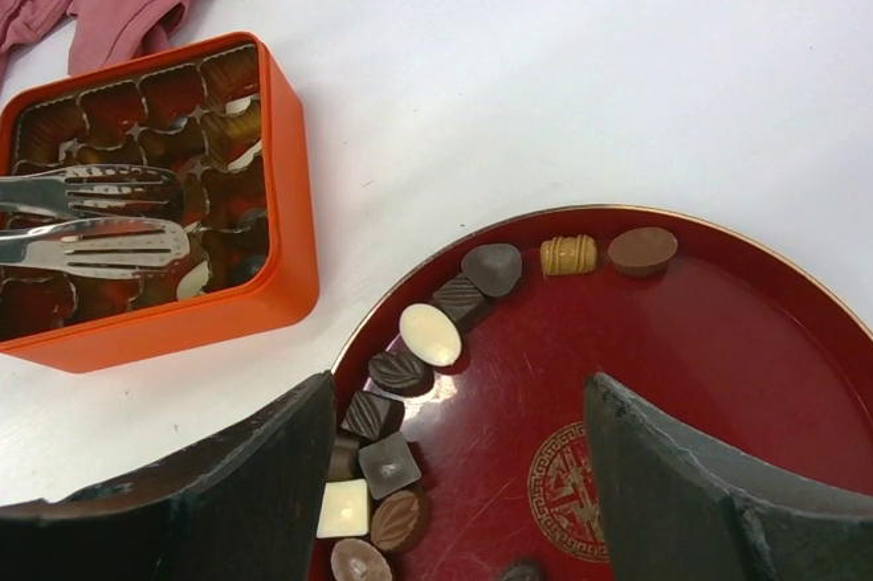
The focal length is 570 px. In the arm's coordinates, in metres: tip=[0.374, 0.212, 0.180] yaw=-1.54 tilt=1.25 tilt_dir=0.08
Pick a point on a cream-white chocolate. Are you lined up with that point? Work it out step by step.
Cream-white chocolate: at (429, 331)
Going straight down, the gripper lands at: (500, 458)
Error right in the picture ≈ -0.036 m
Error up in the picture ≈ 0.067 m
Picture right, in the arm's axes = (cos(yaw), sin(yaw)) = (cos(-1.54), sin(-1.54)) = (0.031, -1.000)
Picture up, in the arm's axes = (-sin(yaw), cos(yaw)) = (1.000, 0.031)
Move = error right × picture right + error up × picture up = -0.036 × (0.031, -1.000) + 0.067 × (1.000, 0.031) = (0.066, 0.038) m
Target = tip + move = (0.374, 0.212) + (0.066, 0.038) = (0.440, 0.250) m
Distance to move = √(0.066² + 0.038²) = 0.076 m
Lined up (within 0.02 m)? 0.076 ≥ 0.02, so no
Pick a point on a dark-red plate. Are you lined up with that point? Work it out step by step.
Dark-red plate: at (725, 336)
Going straight down, the gripper lands at: (500, 458)
Error right in the picture ≈ 0.122 m
Error up in the picture ≈ 0.061 m
Picture right, in the arm's axes = (cos(yaw), sin(yaw)) = (cos(-1.54), sin(-1.54)) = (0.031, -1.000)
Picture up, in the arm's axes = (-sin(yaw), cos(yaw)) = (1.000, 0.031)
Move = error right × picture right + error up × picture up = 0.122 × (0.031, -1.000) + 0.061 × (1.000, 0.031) = (0.065, -0.120) m
Target = tip + move = (0.374, 0.212) + (0.065, -0.120) = (0.439, 0.092) m
Distance to move = √(0.065² + (-0.120)²) = 0.136 m
Lined up (within 0.02 m)? 0.136 ≥ 0.02, so no
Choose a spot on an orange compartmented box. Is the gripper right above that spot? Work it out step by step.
Orange compartmented box: at (191, 111)
Going straight down, the gripper lands at: (500, 458)
Error right in the picture ≈ -0.201 m
Error up in the picture ≈ 0.227 m
Picture right, in the arm's axes = (cos(yaw), sin(yaw)) = (cos(-1.54), sin(-1.54)) = (0.031, -1.000)
Picture up, in the arm's axes = (-sin(yaw), cos(yaw)) = (1.000, 0.031)
Move = error right × picture right + error up × picture up = -0.201 × (0.031, -1.000) + 0.227 × (1.000, 0.031) = (0.221, 0.208) m
Target = tip + move = (0.374, 0.212) + (0.221, 0.208) = (0.595, 0.420) m
Distance to move = √(0.221² + 0.208²) = 0.303 m
Lined up (within 0.02 m)? 0.303 ≥ 0.02, so no
